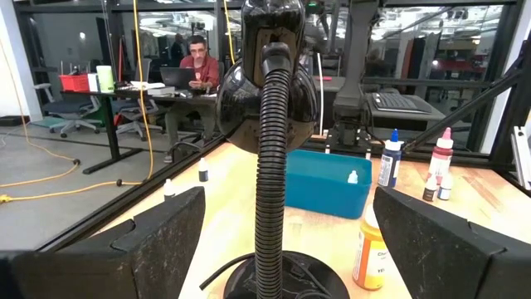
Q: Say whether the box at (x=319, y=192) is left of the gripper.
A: no
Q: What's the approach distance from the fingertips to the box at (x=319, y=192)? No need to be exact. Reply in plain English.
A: Ignoring sideways offset, the box at (x=319, y=192) is ahead of the fingertips along the gripper's axis by 12 in.
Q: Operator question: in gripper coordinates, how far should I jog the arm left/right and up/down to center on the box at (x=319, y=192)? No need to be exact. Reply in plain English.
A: To line the gripper up with the box at (x=319, y=192) in its own frame, it should move 3 in right and 6 in down.
